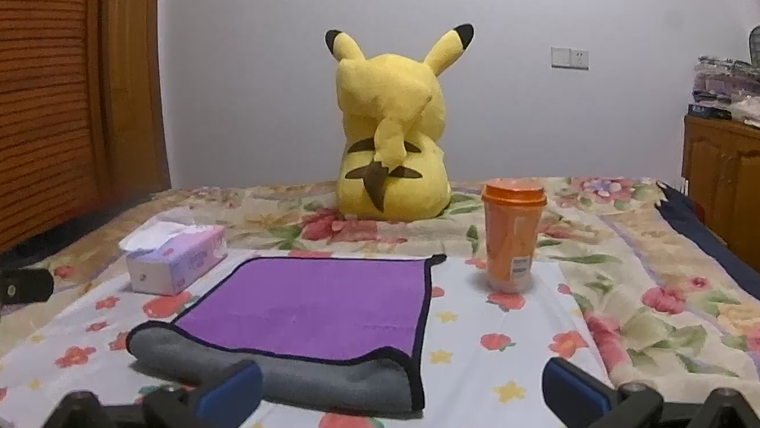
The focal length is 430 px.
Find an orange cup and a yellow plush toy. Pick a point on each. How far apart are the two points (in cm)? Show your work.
Orange cup: at (515, 203), depth ≈ 48.0 cm
Yellow plush toy: at (391, 101), depth ≈ 76.4 cm
Offset in the image plane ≈ 28.4 cm
Depth offset = 76.4 - 48.0 = 28.4 cm
Straight-line distance = √(offset in the image plane² + depth offset²) = √(28.4² + 28.4²) = 40.2 cm
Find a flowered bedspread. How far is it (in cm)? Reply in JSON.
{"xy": [668, 320], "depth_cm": 47.2}
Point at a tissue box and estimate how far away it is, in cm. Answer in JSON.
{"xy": [165, 270], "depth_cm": 51.5}
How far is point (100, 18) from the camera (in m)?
0.781
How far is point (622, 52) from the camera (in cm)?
152.0
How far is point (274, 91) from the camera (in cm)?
176.7
